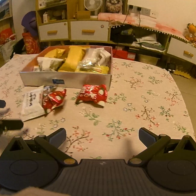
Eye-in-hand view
Operator: How far back from the lens is the white box @ (81,78)?
Robot: 24.9 centimetres
Operator: Tell me the distance between the camera and pixel (138,68).
Robot: 35.6 centimetres
Operator: the white pack @ (32,102) further than 8.2 centimetres from cam
Yes or no?
Robot: yes
Operator: What is the distance between the camera and the red packs @ (93,94)?
Robot: 21.7 centimetres
